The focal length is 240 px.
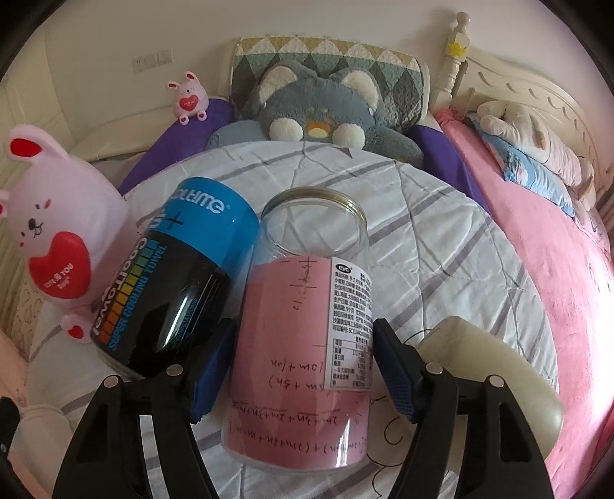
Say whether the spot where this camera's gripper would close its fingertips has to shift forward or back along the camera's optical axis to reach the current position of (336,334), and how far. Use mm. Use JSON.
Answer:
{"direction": "back", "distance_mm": 46}

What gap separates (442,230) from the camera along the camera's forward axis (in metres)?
0.19

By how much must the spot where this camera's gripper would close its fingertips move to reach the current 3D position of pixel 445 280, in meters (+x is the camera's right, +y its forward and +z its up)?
(0.113, 0.035, 0.023)

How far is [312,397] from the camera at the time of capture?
71 millimetres

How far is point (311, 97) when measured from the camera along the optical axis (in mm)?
549

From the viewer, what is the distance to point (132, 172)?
430mm

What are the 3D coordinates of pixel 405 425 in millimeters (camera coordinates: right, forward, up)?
(64, 111, -100)

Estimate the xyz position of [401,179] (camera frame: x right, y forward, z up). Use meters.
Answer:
(0.106, 0.224, 0.089)

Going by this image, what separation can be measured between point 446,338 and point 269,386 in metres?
0.08

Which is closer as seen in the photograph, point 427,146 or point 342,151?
point 342,151

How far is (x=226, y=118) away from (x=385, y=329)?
2.531 feet

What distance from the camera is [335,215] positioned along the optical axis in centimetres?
11.9

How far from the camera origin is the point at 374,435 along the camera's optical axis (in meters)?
0.11

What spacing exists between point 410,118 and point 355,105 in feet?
0.75

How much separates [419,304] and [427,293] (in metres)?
0.01

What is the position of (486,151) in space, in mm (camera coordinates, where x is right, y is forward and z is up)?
(685, 603, 417)

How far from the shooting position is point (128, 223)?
143mm

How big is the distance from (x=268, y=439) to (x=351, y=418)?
1.22 inches

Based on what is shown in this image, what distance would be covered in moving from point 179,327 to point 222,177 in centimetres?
16.1

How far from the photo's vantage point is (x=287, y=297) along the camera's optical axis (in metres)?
0.09

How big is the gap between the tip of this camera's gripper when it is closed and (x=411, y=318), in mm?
77

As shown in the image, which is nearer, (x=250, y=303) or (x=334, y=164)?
(x=250, y=303)

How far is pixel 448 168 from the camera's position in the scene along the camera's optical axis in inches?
19.48

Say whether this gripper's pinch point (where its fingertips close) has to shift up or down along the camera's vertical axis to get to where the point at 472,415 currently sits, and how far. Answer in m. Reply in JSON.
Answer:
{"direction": "down", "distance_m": 0.018}

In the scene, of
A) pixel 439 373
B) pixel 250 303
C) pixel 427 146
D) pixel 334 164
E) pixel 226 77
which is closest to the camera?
pixel 439 373

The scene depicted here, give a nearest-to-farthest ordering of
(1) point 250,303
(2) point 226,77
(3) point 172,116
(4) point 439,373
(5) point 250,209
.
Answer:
(4) point 439,373, (1) point 250,303, (5) point 250,209, (2) point 226,77, (3) point 172,116

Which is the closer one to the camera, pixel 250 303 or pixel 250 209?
pixel 250 303
